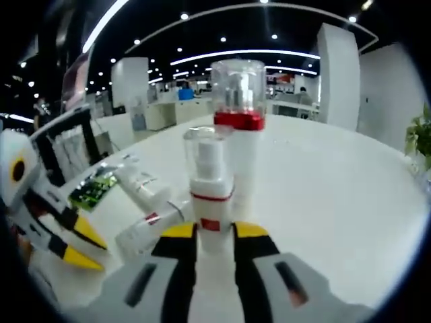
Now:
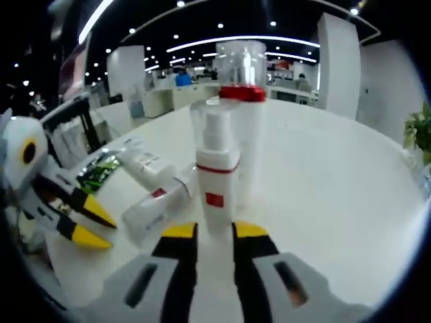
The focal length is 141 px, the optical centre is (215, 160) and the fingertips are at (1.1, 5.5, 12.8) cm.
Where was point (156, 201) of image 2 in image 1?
[150, 226]
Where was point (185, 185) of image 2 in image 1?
[180, 211]
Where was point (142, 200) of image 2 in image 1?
[136, 224]
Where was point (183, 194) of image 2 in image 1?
[178, 220]
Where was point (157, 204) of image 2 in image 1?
[150, 230]
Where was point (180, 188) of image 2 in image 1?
[175, 213]
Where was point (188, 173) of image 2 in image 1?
[184, 198]
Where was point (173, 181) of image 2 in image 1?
[168, 206]
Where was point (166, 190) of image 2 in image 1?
[160, 216]
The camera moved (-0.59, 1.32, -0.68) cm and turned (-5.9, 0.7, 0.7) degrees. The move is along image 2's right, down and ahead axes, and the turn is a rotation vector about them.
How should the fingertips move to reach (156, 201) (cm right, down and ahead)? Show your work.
In image 1: (150, 226)
Lens distortion: too large to triangulate
Estimated depth ~ 13.6 cm
Right of the camera ~ -6.3 cm
Down from the camera ~ 4.3 cm
From the fingertips = (right, down, depth) - fingertips = (-6.3, 4.3, 13.6) - (1.1, 5.5, 12.8) = (-7.4, -1.2, 0.8) cm
Would closing now pinch that exact spot? no
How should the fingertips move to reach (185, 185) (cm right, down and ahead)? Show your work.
In image 1: (180, 211)
Lens distortion: too large to triangulate
Estimated depth ~ 16.0 cm
Right of the camera = (x - centre x) * depth / focal length = (185 - 215) * 16.0 / 141 = -3.4 cm
Down from the camera = (y - centre y) * depth / focal length = (185 - 160) * 16.0 / 141 = 2.8 cm
From the fingertips = (right, down, depth) - fingertips = (-3.4, 2.8, 16.0) - (1.1, 5.5, 12.8) = (-4.5, -2.7, 3.2) cm
Would closing now pinch that exact spot? no
